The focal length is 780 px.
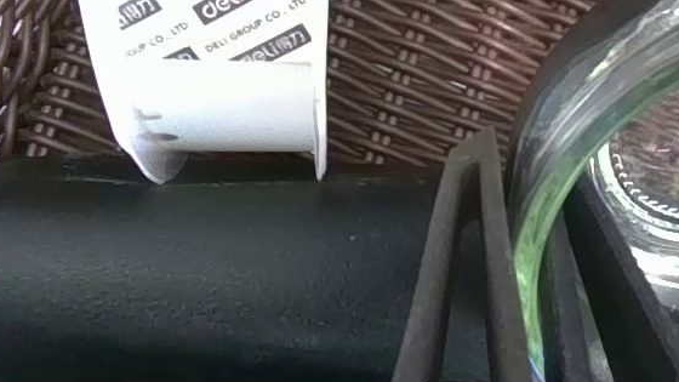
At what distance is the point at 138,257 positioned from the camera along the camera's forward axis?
0.153 m

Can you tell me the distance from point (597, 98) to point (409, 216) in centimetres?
4.4

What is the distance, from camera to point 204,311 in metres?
0.152

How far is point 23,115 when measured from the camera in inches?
8.49

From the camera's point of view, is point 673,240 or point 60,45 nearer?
point 673,240

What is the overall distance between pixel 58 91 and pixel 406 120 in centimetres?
9.2

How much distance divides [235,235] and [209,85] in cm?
3.3

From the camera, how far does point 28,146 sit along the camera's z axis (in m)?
0.217

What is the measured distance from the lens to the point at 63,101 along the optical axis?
218mm

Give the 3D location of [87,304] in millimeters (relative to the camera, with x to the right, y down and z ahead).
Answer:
(-46, 21, 153)

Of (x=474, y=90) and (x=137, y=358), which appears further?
(x=474, y=90)

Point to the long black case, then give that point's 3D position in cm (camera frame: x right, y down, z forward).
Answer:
[146, 281], at (-3.5, 1.7, 15.2)

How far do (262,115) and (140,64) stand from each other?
0.070 ft

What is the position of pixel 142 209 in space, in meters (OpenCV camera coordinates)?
(-0.037, 0.003, 0.156)

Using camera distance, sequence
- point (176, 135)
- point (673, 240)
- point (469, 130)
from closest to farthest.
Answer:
point (176, 135) < point (673, 240) < point (469, 130)

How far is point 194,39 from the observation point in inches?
5.01

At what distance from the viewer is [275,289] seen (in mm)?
151

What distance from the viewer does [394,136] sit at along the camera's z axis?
0.707 ft
